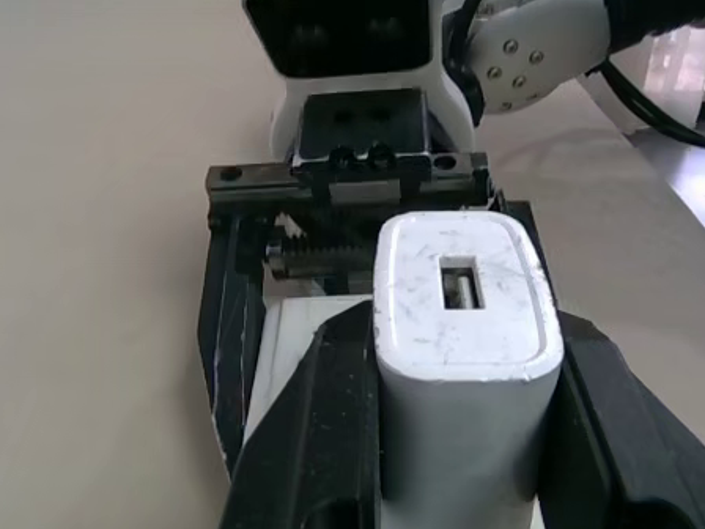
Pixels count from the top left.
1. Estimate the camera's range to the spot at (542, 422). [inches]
approx. 3.0 inches
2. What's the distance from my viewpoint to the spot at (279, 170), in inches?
approx. 6.8 inches
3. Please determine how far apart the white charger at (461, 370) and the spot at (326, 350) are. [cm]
approx. 1.9 centimeters
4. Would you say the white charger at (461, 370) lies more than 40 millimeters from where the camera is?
yes
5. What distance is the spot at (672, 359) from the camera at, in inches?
approx. 7.4 inches
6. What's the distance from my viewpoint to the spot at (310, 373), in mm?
approx. 77 millimeters
